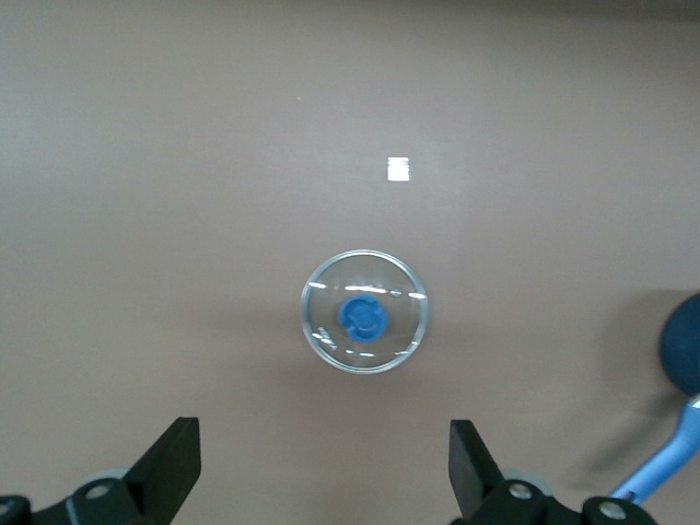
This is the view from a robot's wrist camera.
Give me the depth of the surface at (x=399, y=95).
(A) 0.255 m
(B) 0.556 m
(B)
How far into the scene is the surface at (x=201, y=280), counting from the camera?
(A) 1.192 m
(B) 0.587 m
(C) 0.289 m
(D) 2.424 m
(B)
The surface at (x=79, y=146) is how far from the camera?
(A) 0.941 m
(B) 0.355 m
(C) 0.578 m
(C)
How far away does the surface at (x=200, y=98) sit from the point where this was shot?
(A) 0.566 m
(B) 1.157 m
(A)
How far back from the lens is the surface at (x=663, y=196)?
(A) 1.172 m
(B) 0.552 m
(C) 2.489 m
(D) 5.285 m
(B)
how far away is the surface at (x=126, y=277) from the camera in this shot
(A) 0.138 m
(B) 0.590 m
(C) 0.285 m
(D) 0.067 m
(B)
Give the 3D distance separating the surface at (x=399, y=95) and the surface at (x=663, y=196).
(A) 0.254 m
(B) 0.791 m
(C) 0.542 m
(D) 0.371 m
(D)
What's the z-distance of the surface at (x=395, y=72) from the camera?
(A) 0.553 m
(B) 0.189 m
(C) 0.111 m
(D) 0.323 m
(A)
